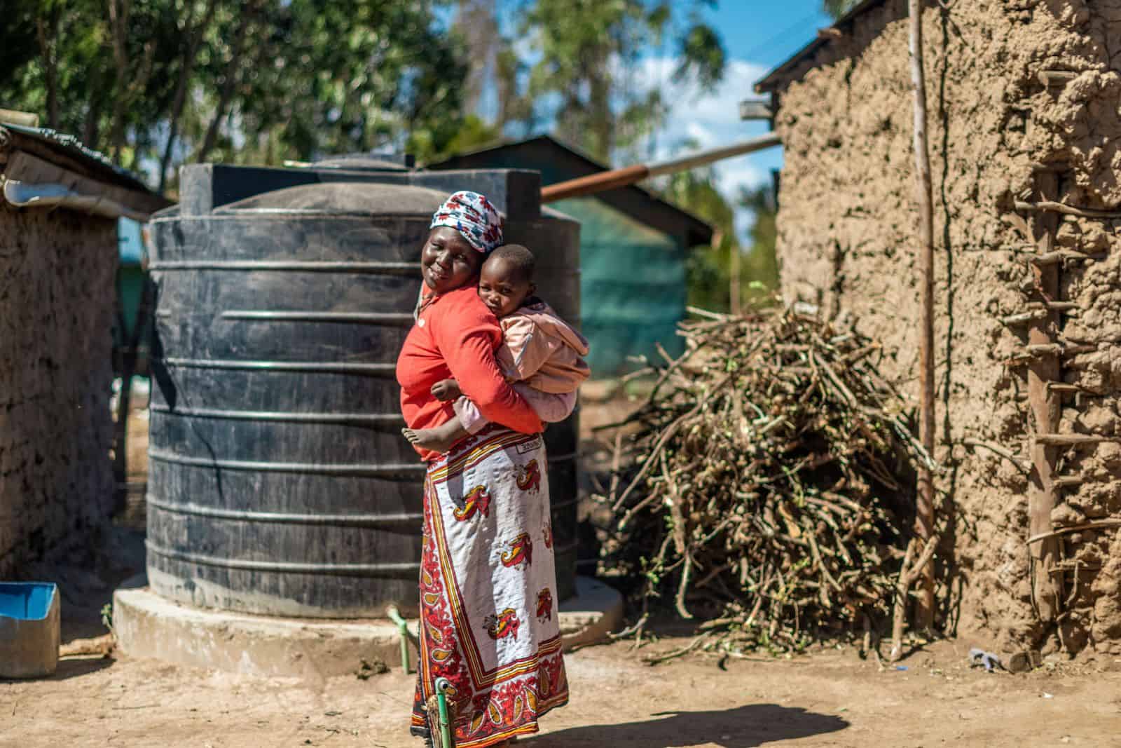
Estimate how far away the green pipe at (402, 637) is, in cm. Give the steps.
Edge pixels: (391, 604), (410, 673)
Real size ~ 29.5 cm
Size in the image = sqrt((410 - 391)**2 + (673 - 604)**2) = 72 px
Focal length ~ 1130 px
Distance from the camera = focal length * real size / size in the image = 1130 * 29.5 / 72 = 463.0 cm
